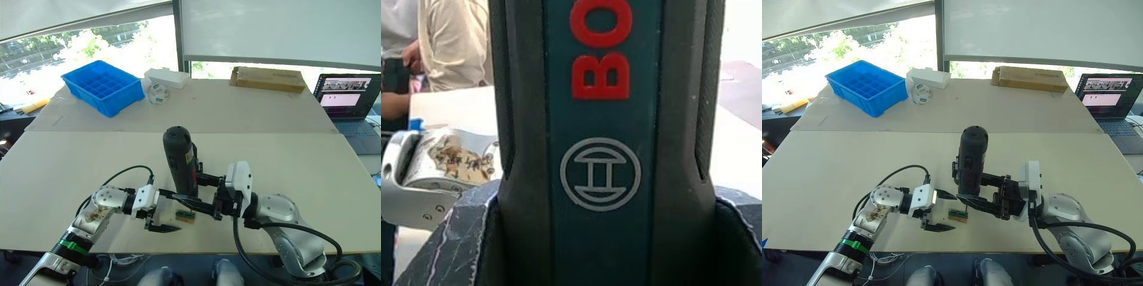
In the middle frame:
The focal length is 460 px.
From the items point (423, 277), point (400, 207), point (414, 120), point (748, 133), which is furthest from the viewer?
point (414, 120)

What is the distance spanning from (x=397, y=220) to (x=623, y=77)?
253 mm

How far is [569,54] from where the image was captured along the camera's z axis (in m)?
0.063

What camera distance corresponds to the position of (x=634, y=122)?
0.065 meters

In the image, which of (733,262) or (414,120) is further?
(414,120)

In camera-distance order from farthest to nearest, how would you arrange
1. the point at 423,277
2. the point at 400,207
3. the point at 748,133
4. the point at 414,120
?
1. the point at 414,120
2. the point at 748,133
3. the point at 400,207
4. the point at 423,277

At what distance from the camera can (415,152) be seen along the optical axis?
0.919 feet

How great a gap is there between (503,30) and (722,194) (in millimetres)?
46

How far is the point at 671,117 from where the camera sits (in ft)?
0.210

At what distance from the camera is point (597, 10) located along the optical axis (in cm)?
6.1

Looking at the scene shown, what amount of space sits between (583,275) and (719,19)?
44 mm

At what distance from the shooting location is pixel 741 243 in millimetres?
69

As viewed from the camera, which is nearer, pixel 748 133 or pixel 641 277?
pixel 641 277

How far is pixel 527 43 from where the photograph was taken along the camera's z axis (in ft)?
0.208

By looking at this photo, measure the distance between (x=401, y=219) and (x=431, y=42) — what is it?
2.672 ft

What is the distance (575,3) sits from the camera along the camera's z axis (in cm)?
6.1

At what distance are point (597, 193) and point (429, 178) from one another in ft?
0.723

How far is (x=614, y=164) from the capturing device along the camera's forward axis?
67 millimetres

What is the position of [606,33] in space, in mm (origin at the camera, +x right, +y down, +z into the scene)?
(5, -15, 61)

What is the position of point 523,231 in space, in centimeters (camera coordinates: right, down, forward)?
(-0.8, 1.4, 7.3)

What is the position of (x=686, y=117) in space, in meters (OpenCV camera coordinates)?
(0.016, -0.003, 0.064)

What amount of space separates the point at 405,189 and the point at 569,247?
222 mm

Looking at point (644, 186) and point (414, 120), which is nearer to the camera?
point (644, 186)
